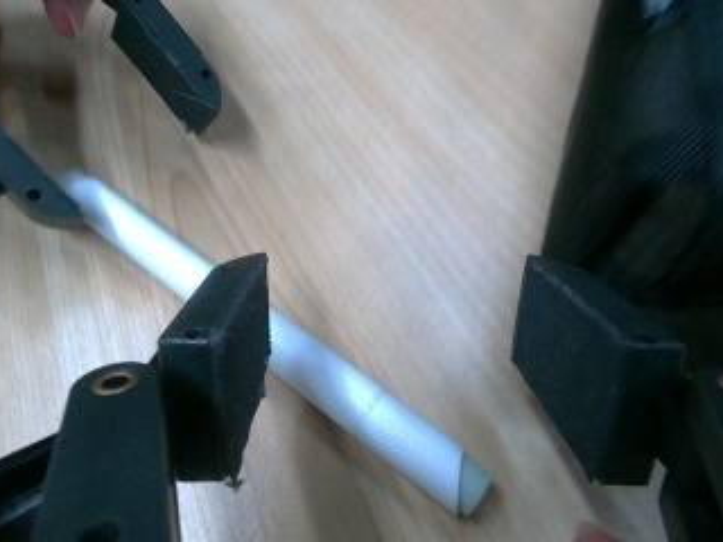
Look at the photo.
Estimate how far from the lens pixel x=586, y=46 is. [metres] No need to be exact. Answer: 0.20 m, roughly.
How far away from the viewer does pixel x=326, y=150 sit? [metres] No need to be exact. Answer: Roughly 0.17 m from the viewpoint.
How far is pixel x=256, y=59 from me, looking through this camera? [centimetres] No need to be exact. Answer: The camera is 20 cm from pixel x=256, y=59.
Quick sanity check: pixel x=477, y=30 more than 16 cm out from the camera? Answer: Yes
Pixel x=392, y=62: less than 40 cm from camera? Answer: Yes
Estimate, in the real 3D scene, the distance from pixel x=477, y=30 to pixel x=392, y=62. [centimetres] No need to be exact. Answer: 4 cm
